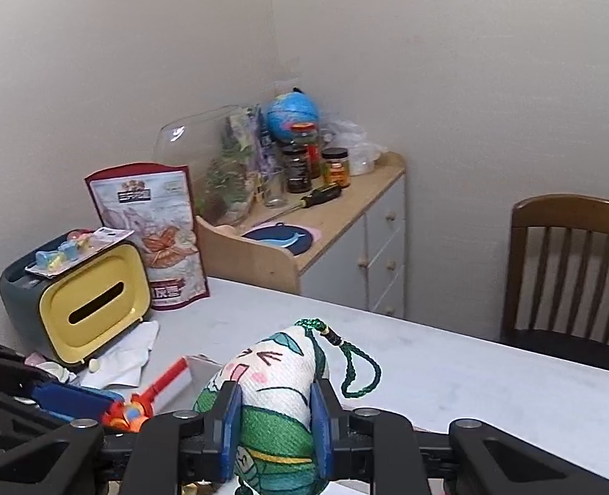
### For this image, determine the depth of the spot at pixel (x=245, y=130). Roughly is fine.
The range from the camera to the spot at pixel (x=245, y=130) is 102 centimetres.

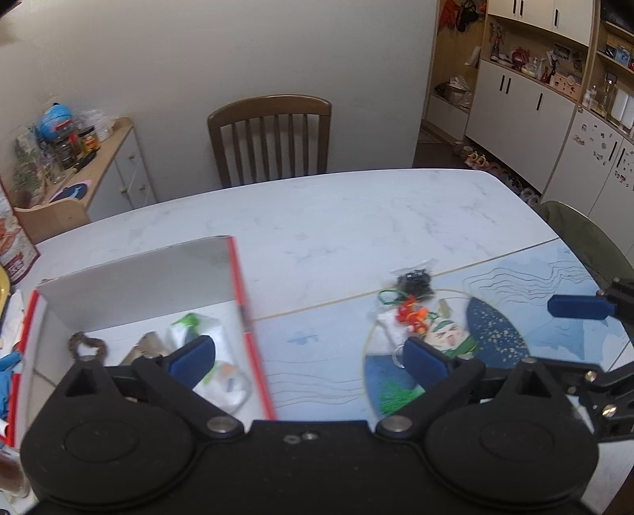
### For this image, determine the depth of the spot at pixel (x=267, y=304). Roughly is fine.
The range from the camera to the spot at pixel (x=267, y=304) is 38 centimetres.

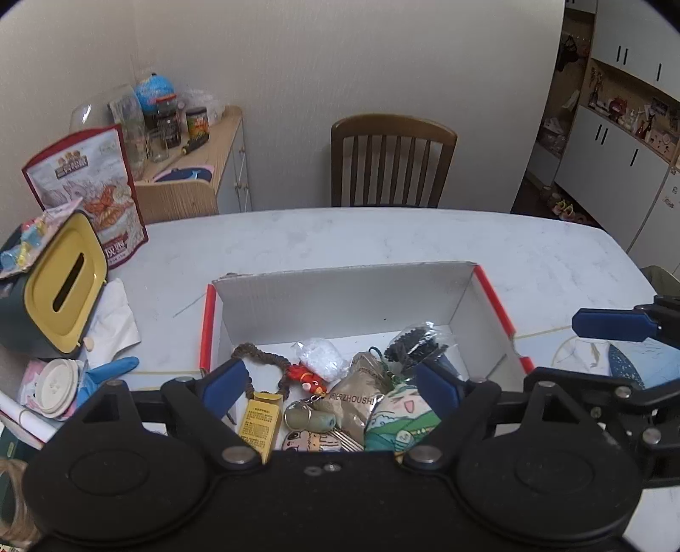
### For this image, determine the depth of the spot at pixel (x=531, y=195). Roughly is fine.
The range from the camera to the spot at pixel (x=531, y=195) is 231 centimetres.

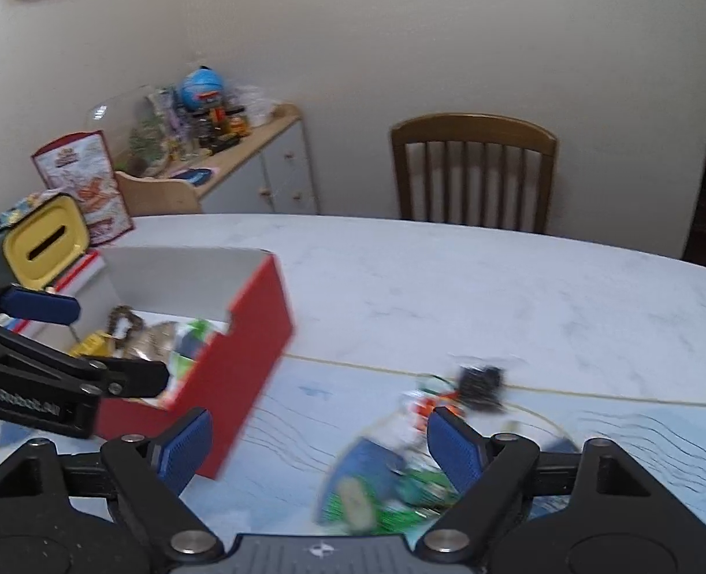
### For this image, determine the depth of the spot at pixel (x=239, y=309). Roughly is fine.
The range from the camera to the spot at pixel (x=239, y=309) is 38 centimetres.

